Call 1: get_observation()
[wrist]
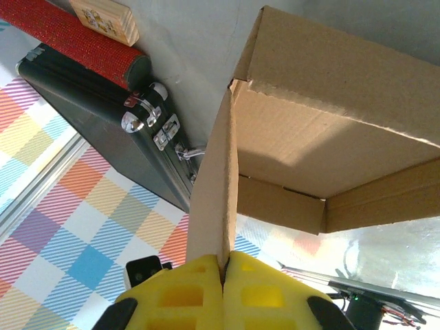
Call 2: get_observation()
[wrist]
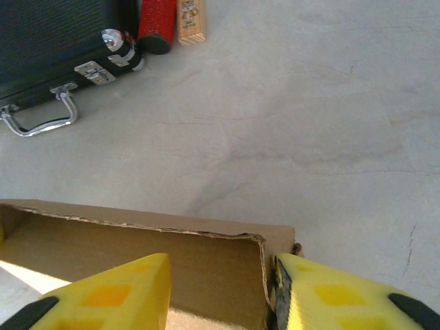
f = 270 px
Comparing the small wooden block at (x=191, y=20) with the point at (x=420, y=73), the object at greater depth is the small wooden block at (x=191, y=20).
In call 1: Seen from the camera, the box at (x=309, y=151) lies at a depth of 203mm.
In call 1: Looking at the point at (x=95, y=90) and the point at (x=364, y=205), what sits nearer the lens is the point at (x=364, y=205).
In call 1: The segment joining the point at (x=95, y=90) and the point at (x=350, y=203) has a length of 278mm.
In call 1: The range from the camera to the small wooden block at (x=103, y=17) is 227mm.
